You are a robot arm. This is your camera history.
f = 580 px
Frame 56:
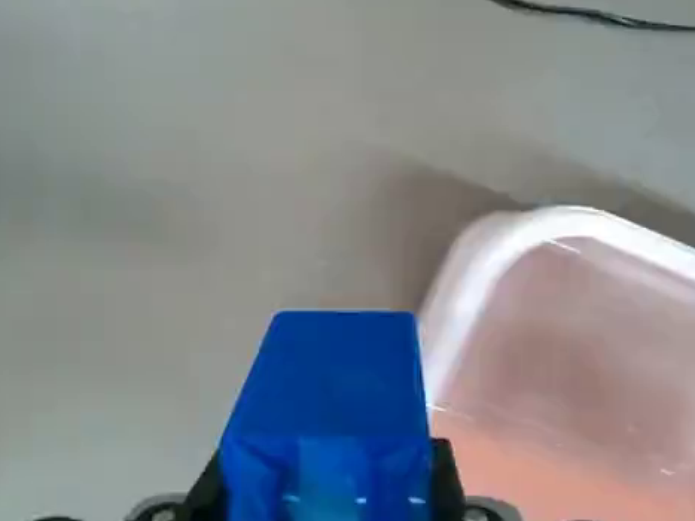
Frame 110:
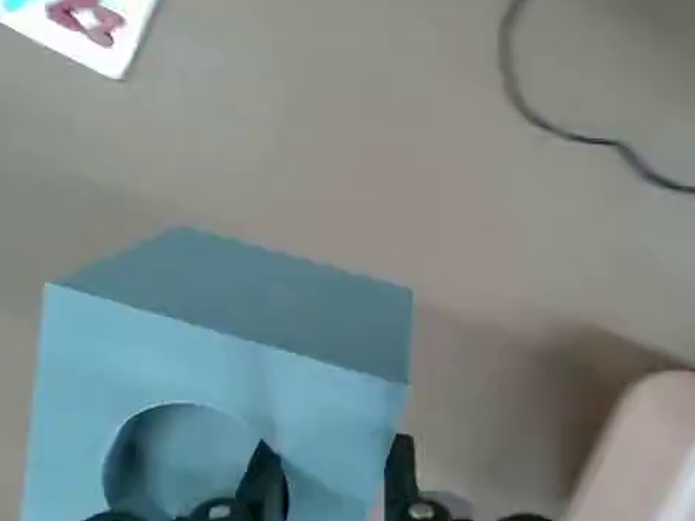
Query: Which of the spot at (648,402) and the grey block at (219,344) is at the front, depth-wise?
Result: the grey block at (219,344)
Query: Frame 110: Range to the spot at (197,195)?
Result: 0.452m
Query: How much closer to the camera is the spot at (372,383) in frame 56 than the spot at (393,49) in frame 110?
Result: 0.299m
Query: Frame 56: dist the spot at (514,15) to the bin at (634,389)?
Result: 0.322m
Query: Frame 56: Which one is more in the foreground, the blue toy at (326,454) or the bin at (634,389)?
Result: the blue toy
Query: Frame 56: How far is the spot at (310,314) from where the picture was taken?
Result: 0.176m
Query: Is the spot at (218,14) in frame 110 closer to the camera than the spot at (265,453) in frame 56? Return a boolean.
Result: false
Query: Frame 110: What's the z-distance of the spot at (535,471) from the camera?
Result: 0.472m
